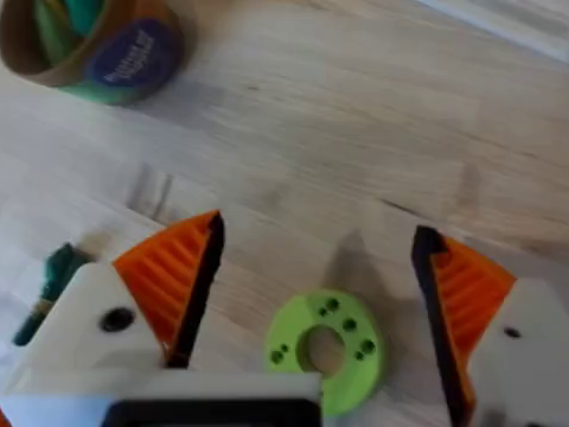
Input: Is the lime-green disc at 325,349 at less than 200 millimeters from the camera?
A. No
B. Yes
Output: A.
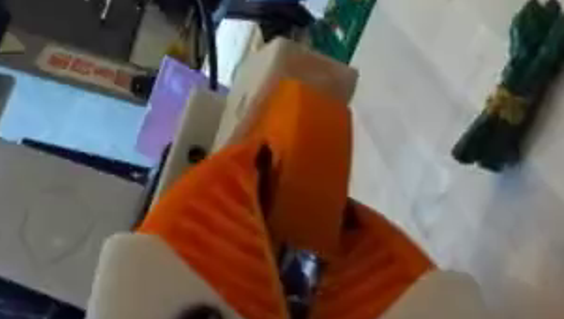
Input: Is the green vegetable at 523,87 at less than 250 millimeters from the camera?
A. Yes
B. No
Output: B.
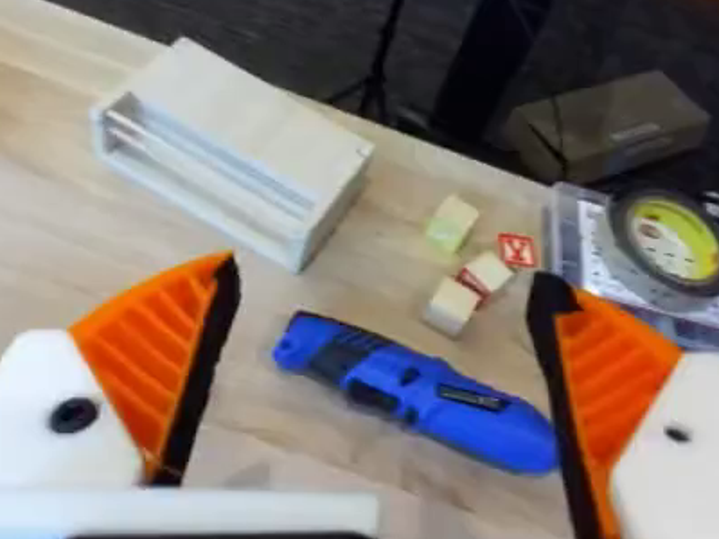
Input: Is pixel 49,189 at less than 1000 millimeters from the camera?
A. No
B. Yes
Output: B.
